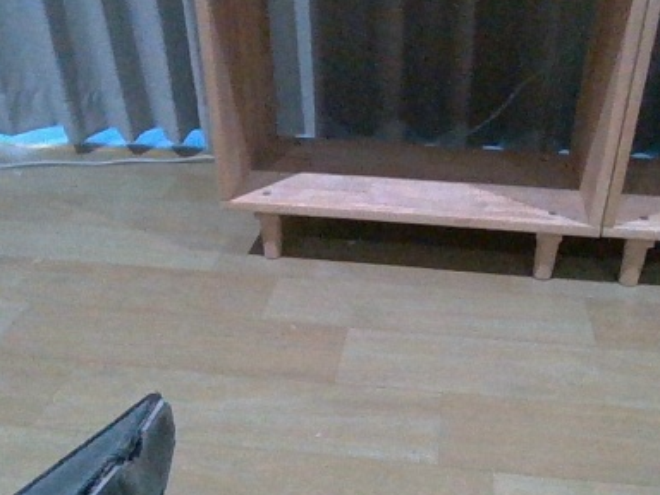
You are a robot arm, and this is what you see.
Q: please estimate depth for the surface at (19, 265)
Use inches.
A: 46.2
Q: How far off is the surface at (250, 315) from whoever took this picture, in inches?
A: 40.7
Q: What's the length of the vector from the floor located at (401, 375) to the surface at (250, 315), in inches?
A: 10.1
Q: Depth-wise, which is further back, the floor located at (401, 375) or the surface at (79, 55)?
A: surface at (79, 55)
